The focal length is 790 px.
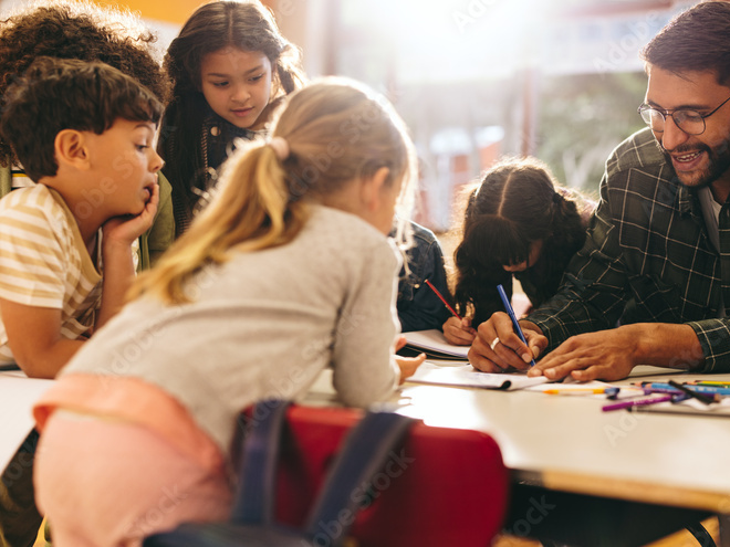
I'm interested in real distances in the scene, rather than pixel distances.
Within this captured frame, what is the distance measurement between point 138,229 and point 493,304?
92 cm

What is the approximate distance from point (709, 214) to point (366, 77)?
13.8ft

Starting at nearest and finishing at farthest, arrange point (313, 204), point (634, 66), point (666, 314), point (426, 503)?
point (426, 503) → point (313, 204) → point (666, 314) → point (634, 66)

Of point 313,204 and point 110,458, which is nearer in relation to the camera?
point 110,458

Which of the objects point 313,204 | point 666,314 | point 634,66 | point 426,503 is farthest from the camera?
point 634,66

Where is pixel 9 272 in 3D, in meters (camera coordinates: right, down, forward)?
(-0.56, 0.00, 1.29)

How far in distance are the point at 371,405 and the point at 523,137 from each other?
4.31m

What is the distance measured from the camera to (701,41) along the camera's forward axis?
1.71 meters

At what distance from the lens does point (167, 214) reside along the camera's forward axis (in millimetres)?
1849

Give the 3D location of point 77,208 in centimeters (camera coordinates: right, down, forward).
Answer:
(-53, -12, 148)

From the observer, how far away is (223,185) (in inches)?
44.6

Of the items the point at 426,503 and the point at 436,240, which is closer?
the point at 426,503

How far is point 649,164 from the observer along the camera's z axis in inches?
76.6

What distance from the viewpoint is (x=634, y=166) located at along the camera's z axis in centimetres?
198

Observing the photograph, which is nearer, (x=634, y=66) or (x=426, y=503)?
(x=426, y=503)

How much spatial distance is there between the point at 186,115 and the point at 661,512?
1598mm

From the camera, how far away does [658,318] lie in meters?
1.98

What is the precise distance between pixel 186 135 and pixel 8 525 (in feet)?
3.42

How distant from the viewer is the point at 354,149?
1.15 metres

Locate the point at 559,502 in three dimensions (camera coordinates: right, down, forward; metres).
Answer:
(0.30, 0.35, 1.20)

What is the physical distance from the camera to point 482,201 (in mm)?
2066

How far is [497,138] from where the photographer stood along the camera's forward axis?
5.31 meters

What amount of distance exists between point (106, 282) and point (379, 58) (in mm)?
4591
